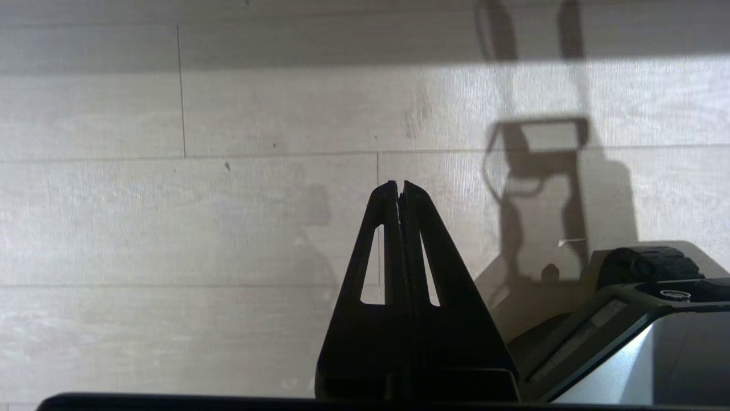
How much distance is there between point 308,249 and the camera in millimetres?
553

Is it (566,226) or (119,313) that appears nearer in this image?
(566,226)

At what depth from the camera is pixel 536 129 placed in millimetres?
520

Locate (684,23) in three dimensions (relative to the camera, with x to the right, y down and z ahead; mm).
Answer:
(421, -246, 496)

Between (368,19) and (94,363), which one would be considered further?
(94,363)

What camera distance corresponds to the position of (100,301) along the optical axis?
1.897 ft

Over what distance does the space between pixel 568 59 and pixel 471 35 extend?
13.6 centimetres

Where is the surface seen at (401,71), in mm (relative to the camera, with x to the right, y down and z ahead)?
(46, -193, 522)

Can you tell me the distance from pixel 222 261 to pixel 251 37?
0.329 meters

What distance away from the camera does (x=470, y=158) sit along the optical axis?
52.9 centimetres

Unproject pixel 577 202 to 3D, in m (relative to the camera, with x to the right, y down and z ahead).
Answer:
(0.298, -0.009, 0.528)

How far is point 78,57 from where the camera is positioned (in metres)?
0.541

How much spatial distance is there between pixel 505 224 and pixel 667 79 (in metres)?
0.289

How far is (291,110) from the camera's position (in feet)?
1.754

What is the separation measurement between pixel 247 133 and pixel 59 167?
0.301 meters

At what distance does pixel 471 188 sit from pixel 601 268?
213mm

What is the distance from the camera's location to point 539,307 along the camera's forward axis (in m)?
0.546

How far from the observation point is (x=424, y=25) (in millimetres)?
513

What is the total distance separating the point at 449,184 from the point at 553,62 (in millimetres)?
216

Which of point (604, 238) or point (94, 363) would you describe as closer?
point (604, 238)

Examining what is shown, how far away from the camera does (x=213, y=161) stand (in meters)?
0.548
